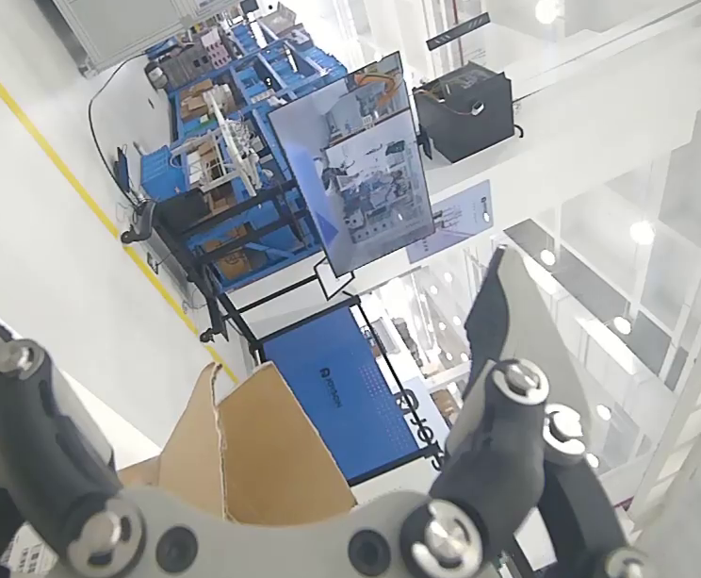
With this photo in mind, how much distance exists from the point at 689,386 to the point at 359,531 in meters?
6.341

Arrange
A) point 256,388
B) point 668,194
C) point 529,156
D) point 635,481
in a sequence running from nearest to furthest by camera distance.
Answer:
point 256,388, point 529,156, point 668,194, point 635,481

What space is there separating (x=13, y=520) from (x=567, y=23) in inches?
225.22

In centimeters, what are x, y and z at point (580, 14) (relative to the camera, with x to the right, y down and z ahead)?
(226.1, -265.0, 435.0)

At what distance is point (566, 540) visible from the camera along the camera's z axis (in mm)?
88

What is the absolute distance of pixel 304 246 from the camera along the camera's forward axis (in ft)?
11.756

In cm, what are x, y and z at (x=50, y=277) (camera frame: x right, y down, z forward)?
(-117.8, -3.1, 162.1)

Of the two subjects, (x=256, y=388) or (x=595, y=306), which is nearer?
(x=256, y=388)

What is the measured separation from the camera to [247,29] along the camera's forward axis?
4.963 metres

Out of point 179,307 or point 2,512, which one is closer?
point 2,512

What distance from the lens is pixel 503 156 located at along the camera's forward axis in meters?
3.252

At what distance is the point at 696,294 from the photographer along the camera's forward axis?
481.2cm

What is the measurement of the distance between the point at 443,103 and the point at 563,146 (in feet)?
3.035

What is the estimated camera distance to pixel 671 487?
6823 mm

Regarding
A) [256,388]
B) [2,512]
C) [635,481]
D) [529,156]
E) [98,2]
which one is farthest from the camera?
[635,481]

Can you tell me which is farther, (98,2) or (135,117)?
(135,117)

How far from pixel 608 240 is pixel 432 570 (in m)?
6.181

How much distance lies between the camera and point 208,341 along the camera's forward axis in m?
3.182

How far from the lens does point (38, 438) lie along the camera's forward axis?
0.244 ft

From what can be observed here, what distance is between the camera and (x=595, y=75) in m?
3.287

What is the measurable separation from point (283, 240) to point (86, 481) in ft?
11.671

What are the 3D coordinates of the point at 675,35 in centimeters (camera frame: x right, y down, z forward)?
(221.8, -170.9, 309.2)

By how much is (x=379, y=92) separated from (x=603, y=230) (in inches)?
172.44
